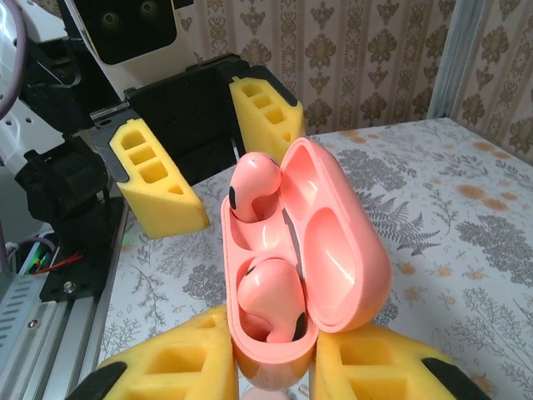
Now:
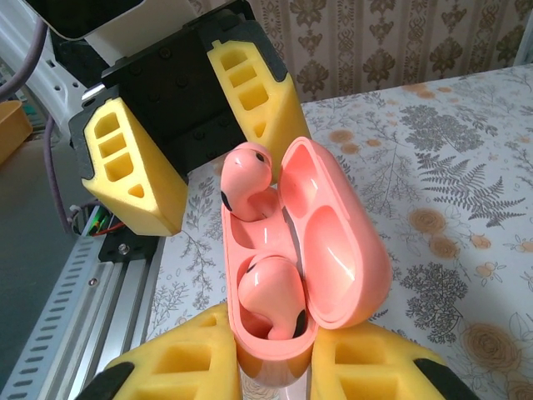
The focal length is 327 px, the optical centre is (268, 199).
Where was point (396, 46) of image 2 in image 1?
[332, 97]
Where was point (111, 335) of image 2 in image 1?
[52, 382]
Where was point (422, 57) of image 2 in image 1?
[354, 107]
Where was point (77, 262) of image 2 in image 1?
[13, 303]
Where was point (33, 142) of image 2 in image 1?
out of view
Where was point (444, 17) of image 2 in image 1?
[370, 75]
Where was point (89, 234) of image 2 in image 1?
[28, 273]
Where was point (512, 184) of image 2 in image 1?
[429, 219]
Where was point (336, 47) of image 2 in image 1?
hidden
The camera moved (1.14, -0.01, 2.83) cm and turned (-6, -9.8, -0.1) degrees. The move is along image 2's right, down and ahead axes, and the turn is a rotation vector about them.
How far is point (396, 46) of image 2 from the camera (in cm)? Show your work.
Same point in image 1: (332, 97)
Lens distortion: small
With the camera's turn undone = (332, 97) rotated by (6, 9.8, 0.1) degrees = (397, 52)
Shift in y = 52 - 46 = 6 px, too small to triangulate
Depth: about 66.2 cm
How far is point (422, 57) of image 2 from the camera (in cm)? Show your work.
Same point in image 1: (354, 107)
Lens distortion: small
With the camera's turn undone = (354, 107) rotated by (6, 9.8, 0.1) degrees = (422, 62)
Shift in y = 62 - 57 = 5 px, too small to triangulate
Depth: about 68.0 cm
